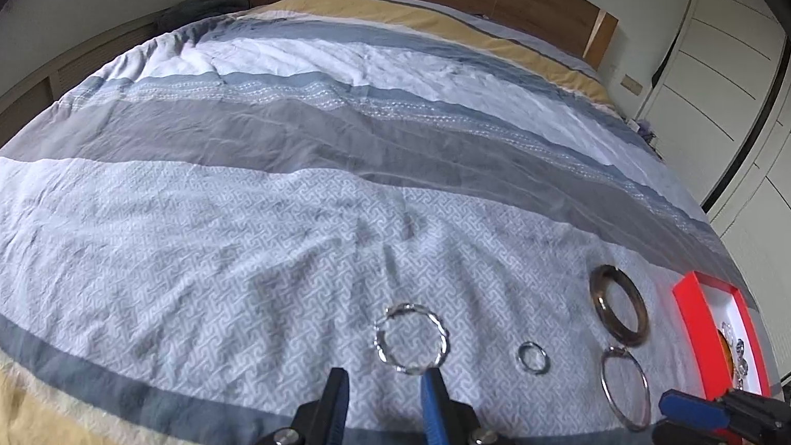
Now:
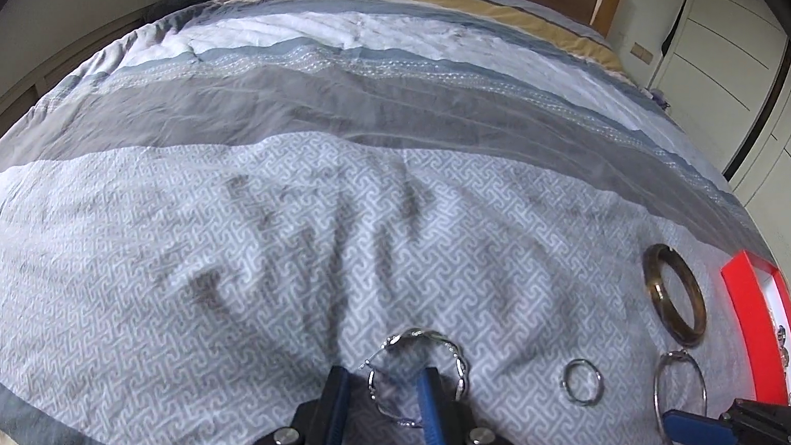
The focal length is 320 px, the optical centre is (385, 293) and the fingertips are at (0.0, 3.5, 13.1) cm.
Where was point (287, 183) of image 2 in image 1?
[319, 207]
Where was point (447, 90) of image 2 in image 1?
[440, 133]
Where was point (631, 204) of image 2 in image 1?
[584, 232]
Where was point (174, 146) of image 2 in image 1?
[219, 166]
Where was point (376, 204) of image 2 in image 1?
[383, 230]
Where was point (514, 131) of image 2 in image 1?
[490, 172]
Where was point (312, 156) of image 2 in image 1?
[336, 189]
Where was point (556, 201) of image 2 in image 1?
[517, 231]
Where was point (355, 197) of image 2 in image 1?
[369, 222]
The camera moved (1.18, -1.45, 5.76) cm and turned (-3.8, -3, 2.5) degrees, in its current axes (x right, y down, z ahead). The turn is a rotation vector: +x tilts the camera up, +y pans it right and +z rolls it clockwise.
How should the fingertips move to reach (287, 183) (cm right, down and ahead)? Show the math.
Same point in image 1: (319, 207)
Lens distortion: too large to triangulate
Estimated depth ≈ 14.8 cm
Right of the camera ≈ -4.9 cm
Down from the camera ≈ -5.5 cm
Offset = (right, down, depth) - fingertips = (-4.9, -5.5, 14.8) - (0.0, 3.5, 13.1) = (-4.9, -9.0, 1.7) cm
Would the fingertips close on that exact spot? no
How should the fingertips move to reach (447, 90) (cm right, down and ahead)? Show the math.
Same point in image 1: (440, 133)
Lens distortion: too large to triangulate
Estimated depth ≈ 24.3 cm
Right of the camera ≈ 5.6 cm
Down from the camera ≈ -18.4 cm
Offset = (right, down, depth) - fingertips = (5.6, -18.4, 24.3) - (0.0, 3.5, 13.1) = (5.6, -21.9, 11.2) cm
Would the fingertips close on that exact spot? no
